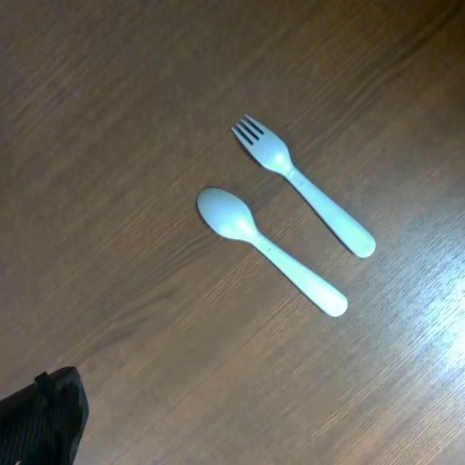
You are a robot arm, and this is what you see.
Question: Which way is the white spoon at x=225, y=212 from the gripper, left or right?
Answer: left

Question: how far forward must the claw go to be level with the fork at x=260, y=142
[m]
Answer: 0.279

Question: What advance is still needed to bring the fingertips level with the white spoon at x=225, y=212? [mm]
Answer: 257

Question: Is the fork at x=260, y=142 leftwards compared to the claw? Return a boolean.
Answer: True

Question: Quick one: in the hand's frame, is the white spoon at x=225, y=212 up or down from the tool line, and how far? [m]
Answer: down: 0.058

